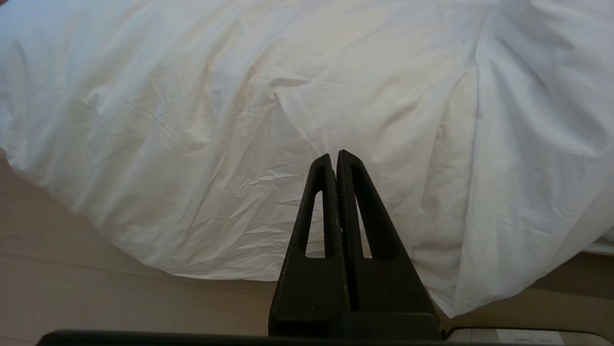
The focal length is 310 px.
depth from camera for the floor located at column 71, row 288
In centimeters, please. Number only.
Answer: 86.9
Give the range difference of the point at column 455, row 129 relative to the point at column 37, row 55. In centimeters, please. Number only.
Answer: -9.7
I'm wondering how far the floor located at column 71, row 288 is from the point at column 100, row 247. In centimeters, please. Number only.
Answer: 12.6
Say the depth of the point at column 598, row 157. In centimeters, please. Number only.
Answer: 32.6
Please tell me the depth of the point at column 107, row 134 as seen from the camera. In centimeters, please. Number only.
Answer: 50.2
